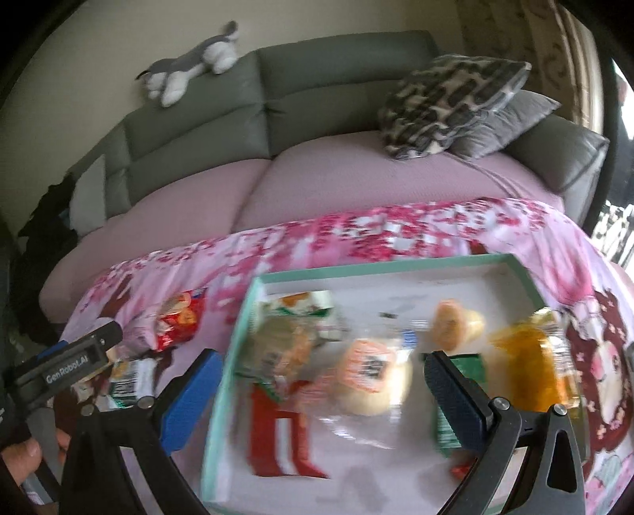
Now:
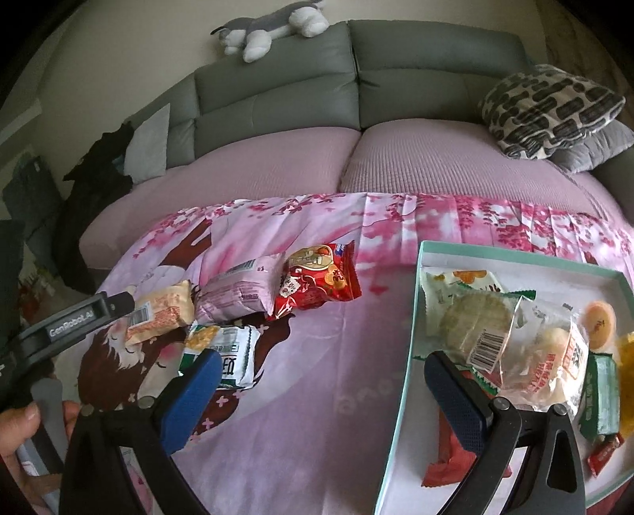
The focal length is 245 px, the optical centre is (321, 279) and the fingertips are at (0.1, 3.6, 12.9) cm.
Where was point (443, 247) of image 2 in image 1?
[279, 276]
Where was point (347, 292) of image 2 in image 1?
[198, 327]
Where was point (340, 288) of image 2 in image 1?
[190, 325]
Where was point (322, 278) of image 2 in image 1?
[176, 320]
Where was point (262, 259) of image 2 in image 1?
[150, 308]
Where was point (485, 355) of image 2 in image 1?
[267, 370]
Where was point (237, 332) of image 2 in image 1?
[138, 363]
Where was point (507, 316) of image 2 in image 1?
[293, 336]
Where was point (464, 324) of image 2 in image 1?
[262, 345]
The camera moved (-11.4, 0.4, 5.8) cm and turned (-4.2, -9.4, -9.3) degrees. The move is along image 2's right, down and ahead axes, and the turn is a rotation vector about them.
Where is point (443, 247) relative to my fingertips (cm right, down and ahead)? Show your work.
Same point in image 1: (279, 276)
Lens distortion: too large to triangulate
Depth ≈ 20.4 cm
Right of the camera ≈ 11.2 cm
Down from the camera ≈ -3.0 cm
From the fingertips = (right, down, depth) − fingertips = (11.2, -3.0, 20.4) − (0.1, 3.6, 12.9) = (11.1, -6.6, 7.5) cm
Between the fingers? no
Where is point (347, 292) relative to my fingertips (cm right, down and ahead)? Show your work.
Same point in image 1: (198, 327)
Lens distortion: too large to triangulate
Depth ≈ 17.9 cm
Right of the camera = (x − centre x) × depth ÷ focal length = (347 − 321) × 17.9 ÷ 245 = 1.9 cm
Down from the camera = (y − centre y) × depth ÷ focal length = (292 − 279) × 17.9 ÷ 245 = 0.9 cm
From the fingertips = (right, down, depth) − fingertips = (1.9, 0.9, 17.9) − (0.1, 3.6, 12.9) = (1.8, -2.7, 5.0) cm
Between the fingers? no
